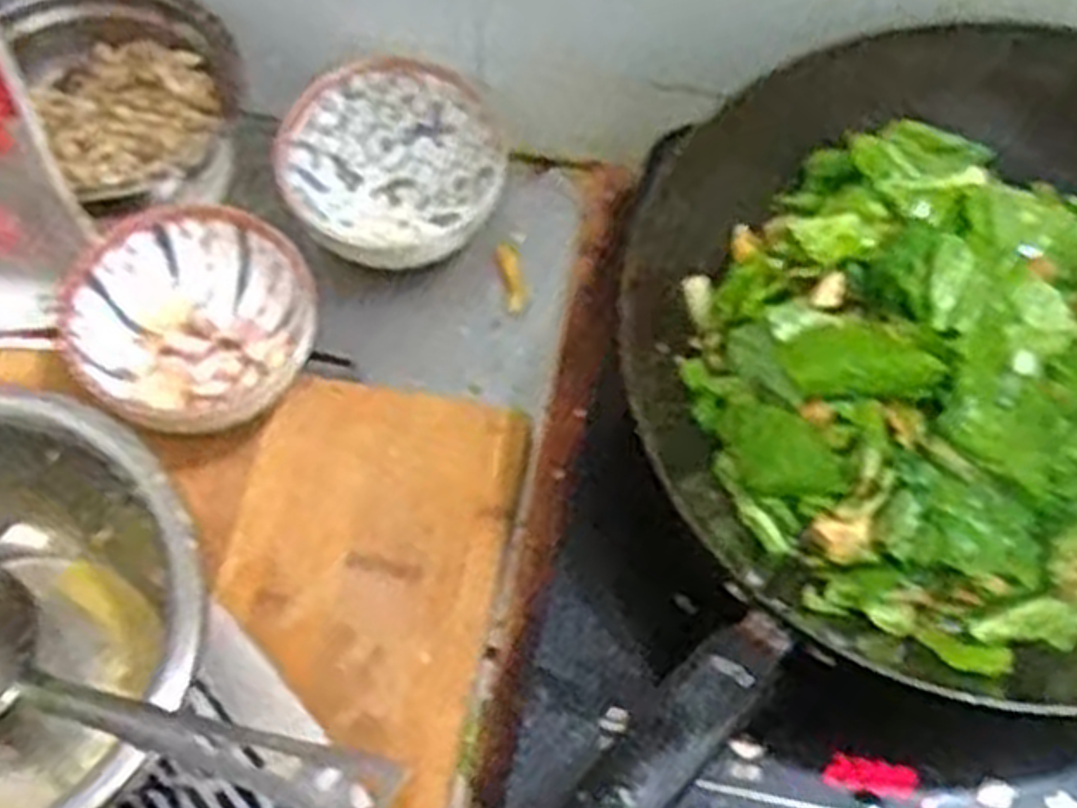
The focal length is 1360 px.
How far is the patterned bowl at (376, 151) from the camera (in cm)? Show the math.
Opposite edges: (273, 164), (509, 164)
True span ≈ 12.8 cm
Span in the image = 509 − 273 = 236 px
Depth = focal length × true span ÷ span in the image = 1360 × 12.8 ÷ 236 = 73.8 cm
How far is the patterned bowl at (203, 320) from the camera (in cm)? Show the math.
Opposite edges: (57, 322), (318, 322)
True span ≈ 12.8 cm
Span in the image = 318 − 57 = 261 px
Depth = focal length × true span ÷ span in the image = 1360 × 12.8 ÷ 261 = 66.7 cm
